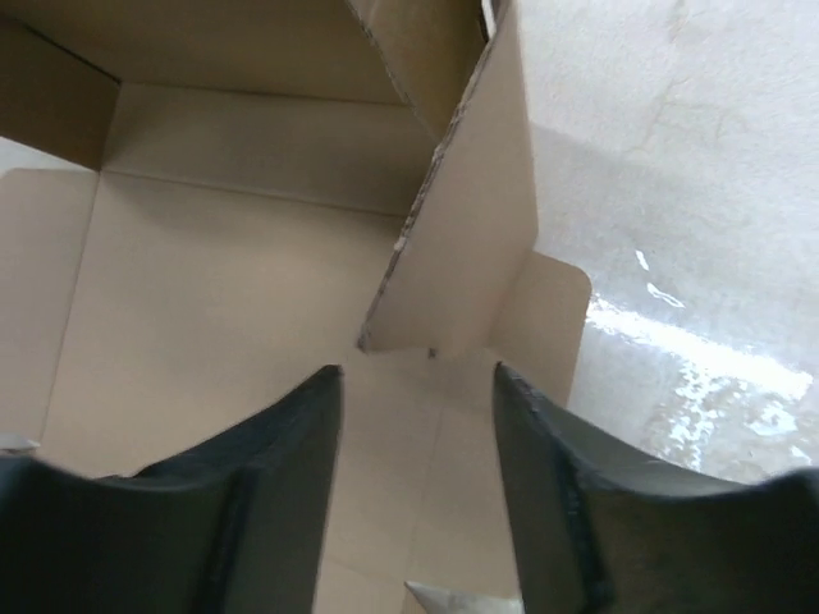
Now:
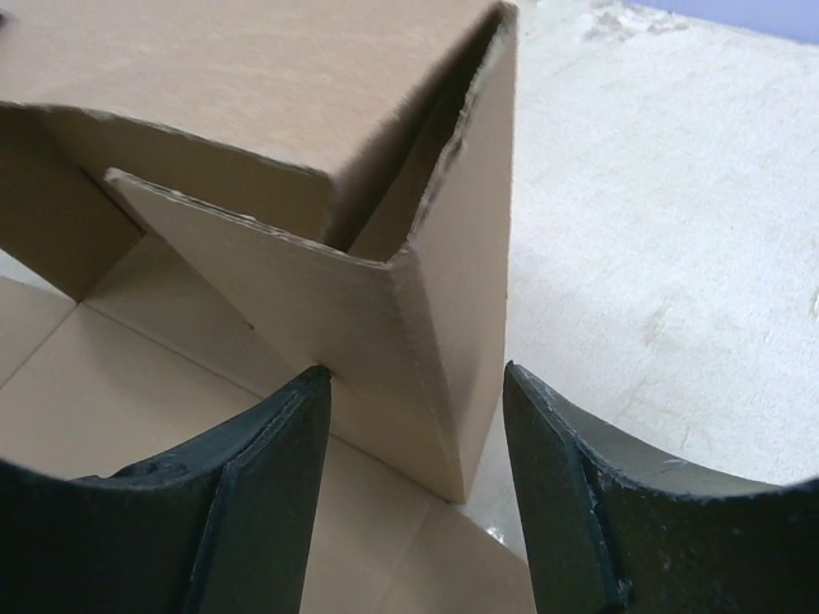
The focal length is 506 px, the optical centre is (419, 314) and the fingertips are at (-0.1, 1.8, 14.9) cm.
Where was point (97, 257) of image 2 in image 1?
[94, 122]
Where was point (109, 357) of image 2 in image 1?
[159, 212]
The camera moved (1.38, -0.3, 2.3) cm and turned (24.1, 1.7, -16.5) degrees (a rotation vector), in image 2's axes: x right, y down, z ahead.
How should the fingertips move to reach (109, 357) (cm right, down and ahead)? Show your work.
Same point in image 1: (159, 212)
Lens distortion: small
Without the rotation = (159, 212) rotated by (-24.1, -1.7, 16.5) degrees = (156, 353)
Disparity in x = 156 - 109 = 47 px
Pixels from centre = 156 - 419 = -263 px
Depth = (focal length * move right - pixels from centre * move ahead) / disparity = (506 * 1.38 - (-263) * 2.3) / 47 = (698.28 - (-604.9)) / 47 = 1303.18 / 47 = 27.7 cm
Right of the camera ≈ -17.2 cm
Down from the camera ≈ 2.4 cm
Offset = (right, down, depth) - fingertips = (-17.2, 2.4, 27.7) - (-0.1, 1.8, 14.9) = (-17.1, 0.6, 12.8) cm
If I closed now, would that point be between the fingertips? no
